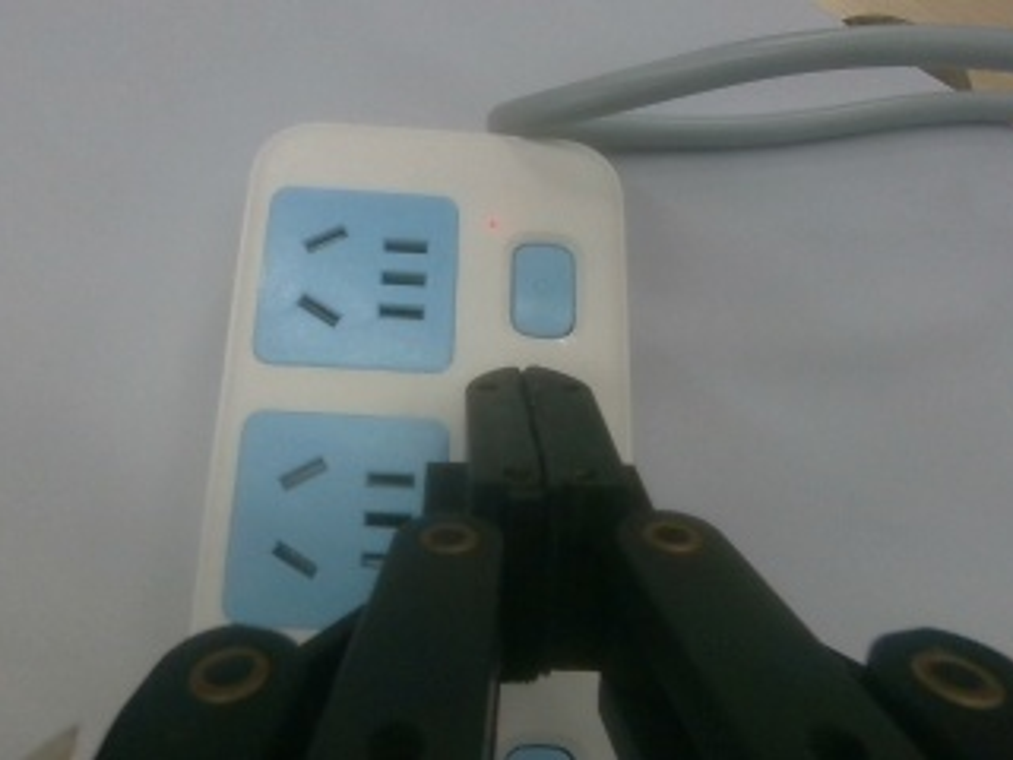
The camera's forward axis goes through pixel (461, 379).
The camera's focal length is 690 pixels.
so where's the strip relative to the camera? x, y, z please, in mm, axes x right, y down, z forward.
(-6, -11, 121)
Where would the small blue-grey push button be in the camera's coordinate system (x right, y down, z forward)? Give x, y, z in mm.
(15, -17, 125)
